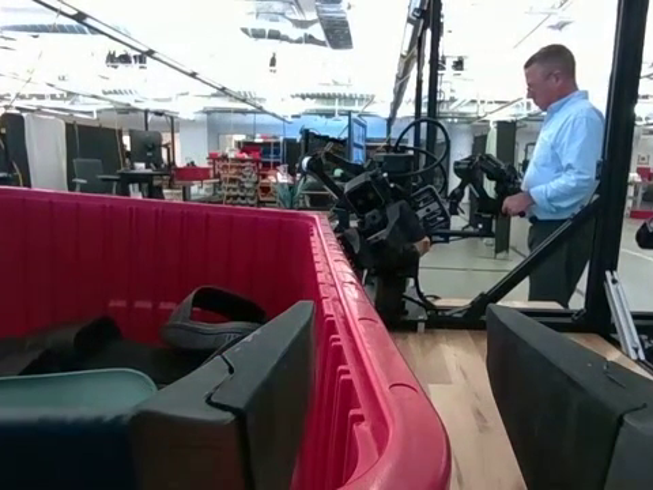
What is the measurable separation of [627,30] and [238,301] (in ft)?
2.330

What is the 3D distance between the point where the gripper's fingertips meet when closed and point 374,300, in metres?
0.683

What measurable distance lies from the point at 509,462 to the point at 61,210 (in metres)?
0.579

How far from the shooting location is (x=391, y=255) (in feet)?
2.317

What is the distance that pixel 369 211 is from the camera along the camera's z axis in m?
0.699

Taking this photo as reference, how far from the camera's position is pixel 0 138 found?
4050mm

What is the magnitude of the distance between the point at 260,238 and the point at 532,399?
0.525 meters

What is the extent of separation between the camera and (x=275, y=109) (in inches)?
233.57

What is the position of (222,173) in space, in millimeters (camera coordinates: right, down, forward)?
(-1400, -972, 6172)

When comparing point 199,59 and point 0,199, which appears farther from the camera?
point 199,59

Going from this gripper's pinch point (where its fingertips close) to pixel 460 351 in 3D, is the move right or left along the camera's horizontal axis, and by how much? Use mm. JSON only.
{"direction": "right", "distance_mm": 187}

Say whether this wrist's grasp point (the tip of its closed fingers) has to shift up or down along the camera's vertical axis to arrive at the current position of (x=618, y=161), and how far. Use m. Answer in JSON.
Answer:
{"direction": "up", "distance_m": 0.156}

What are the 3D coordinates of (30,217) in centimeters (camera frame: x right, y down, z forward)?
(-34.5, -3.3, 54.7)

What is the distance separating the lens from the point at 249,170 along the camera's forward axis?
6.146 m

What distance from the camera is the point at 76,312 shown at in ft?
1.882

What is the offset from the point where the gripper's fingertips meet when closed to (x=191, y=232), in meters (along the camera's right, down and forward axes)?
(-0.191, -0.036, 0.473)

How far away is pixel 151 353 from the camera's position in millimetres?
525

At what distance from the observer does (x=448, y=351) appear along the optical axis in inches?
26.09

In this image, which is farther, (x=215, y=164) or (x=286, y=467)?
(x=215, y=164)

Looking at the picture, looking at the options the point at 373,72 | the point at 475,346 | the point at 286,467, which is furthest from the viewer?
the point at 373,72

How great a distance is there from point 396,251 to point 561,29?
568.9cm

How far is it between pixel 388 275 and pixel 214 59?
579.3 centimetres

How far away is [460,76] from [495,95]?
506 millimetres

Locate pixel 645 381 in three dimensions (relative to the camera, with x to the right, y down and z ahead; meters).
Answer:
(0.049, 0.021, 0.063)

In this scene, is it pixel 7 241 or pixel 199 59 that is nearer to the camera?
pixel 7 241

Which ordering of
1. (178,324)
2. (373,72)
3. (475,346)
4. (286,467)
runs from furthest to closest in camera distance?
(373,72) > (475,346) > (178,324) > (286,467)

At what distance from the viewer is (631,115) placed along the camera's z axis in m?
0.657
